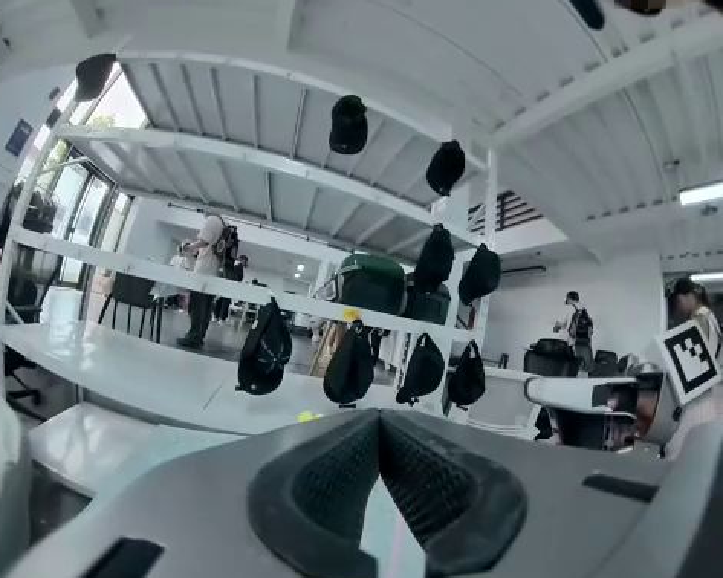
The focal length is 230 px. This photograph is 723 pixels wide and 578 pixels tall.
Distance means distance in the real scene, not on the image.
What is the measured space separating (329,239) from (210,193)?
0.685 m

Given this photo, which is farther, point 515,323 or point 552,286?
point 515,323

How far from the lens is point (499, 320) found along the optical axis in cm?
425.5

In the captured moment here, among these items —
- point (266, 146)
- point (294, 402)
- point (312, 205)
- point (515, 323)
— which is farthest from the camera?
point (515, 323)

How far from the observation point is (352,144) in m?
0.748

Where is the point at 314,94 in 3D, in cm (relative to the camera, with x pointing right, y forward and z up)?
(-20.1, 79.2, 80.6)

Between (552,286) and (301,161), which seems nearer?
(301,161)

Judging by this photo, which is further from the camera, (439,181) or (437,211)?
(437,211)

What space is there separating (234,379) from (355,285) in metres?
0.640

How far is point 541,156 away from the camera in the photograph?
5.816 feet

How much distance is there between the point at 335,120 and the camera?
711 millimetres

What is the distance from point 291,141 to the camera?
1138 mm

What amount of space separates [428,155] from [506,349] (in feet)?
13.904

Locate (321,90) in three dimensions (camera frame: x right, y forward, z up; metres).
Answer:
(-0.164, 0.761, 0.790)

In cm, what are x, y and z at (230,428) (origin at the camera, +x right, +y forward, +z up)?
(-34.3, 49.5, -35.7)

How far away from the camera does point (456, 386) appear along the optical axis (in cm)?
84.5

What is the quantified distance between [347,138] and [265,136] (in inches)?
27.38

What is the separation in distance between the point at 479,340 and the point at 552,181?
97.40 inches

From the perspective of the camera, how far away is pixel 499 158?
1.858 meters

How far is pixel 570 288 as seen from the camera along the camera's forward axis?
3.119m

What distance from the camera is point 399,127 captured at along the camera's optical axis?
910mm

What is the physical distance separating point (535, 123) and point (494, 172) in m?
1.007

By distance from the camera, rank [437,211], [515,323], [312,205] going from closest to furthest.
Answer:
[312,205], [437,211], [515,323]
